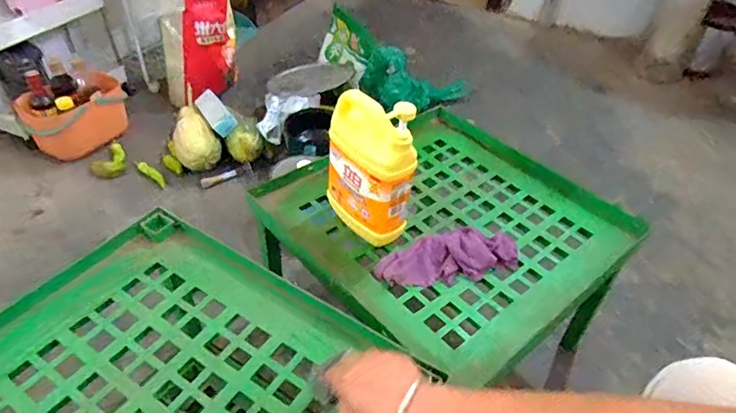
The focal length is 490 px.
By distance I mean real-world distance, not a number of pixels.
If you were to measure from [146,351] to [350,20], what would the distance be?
1303mm

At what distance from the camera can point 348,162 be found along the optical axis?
73.6 cm

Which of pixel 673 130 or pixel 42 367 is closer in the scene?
pixel 42 367

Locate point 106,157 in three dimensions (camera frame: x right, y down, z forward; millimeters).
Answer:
(-745, -139, 1399)

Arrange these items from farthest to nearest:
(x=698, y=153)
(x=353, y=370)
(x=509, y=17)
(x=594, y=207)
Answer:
(x=509, y=17) → (x=698, y=153) → (x=594, y=207) → (x=353, y=370)

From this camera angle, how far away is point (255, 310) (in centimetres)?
65.6

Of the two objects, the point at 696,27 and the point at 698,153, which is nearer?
the point at 698,153

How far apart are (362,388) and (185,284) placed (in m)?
0.336

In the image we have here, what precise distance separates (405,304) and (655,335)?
27.70 inches

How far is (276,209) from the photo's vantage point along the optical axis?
0.839 meters

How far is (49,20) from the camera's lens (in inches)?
55.04

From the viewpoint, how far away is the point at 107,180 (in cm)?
136.4

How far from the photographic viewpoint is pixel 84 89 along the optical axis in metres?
1.422

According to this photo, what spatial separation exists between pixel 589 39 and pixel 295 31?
1.311 m

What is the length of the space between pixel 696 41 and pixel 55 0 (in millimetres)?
2314

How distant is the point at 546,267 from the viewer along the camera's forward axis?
2.596 feet

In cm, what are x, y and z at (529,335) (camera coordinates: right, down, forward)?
(22.8, 18.2, 69.3)

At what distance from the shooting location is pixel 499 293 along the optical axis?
752 millimetres

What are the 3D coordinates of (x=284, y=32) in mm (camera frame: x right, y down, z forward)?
(-371, -777, 2191)

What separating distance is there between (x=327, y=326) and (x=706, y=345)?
0.939 metres

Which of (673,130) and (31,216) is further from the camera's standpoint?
(673,130)

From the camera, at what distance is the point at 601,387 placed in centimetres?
102.2

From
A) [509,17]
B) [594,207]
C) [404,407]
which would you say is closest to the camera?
[404,407]
